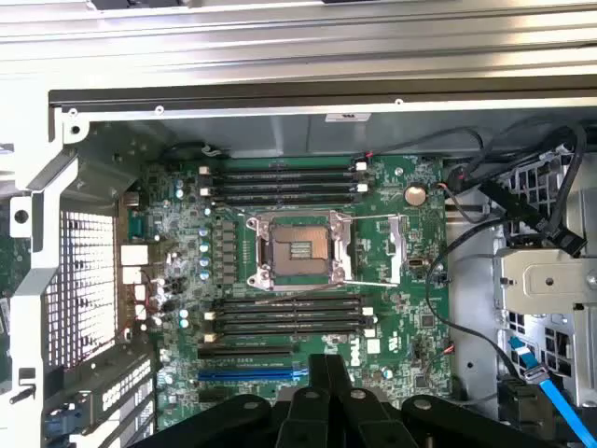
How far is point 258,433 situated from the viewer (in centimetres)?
9.5

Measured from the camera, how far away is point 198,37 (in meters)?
0.382

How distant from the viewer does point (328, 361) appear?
0.140m

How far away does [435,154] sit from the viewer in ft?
1.153

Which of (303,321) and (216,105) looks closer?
(216,105)

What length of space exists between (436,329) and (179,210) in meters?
0.276

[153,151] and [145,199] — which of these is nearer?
[153,151]

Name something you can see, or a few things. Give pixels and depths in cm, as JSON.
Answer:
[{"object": "CPU socket", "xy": [300, 250], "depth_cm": 35.7}, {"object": "motherboard", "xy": [409, 309], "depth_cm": 35.6}]

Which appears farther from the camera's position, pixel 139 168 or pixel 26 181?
pixel 139 168

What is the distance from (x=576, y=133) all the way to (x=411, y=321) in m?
0.205

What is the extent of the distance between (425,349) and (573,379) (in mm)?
116

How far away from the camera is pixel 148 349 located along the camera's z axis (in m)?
0.344

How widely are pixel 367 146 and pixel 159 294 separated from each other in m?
0.241

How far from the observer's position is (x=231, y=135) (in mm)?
290

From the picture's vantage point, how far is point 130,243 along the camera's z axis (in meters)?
0.342

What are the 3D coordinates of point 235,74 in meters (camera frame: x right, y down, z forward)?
(-0.065, -0.160, 0.379)

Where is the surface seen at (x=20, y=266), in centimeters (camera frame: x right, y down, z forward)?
(-25.0, 3.4, 32.7)

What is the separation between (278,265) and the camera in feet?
1.167
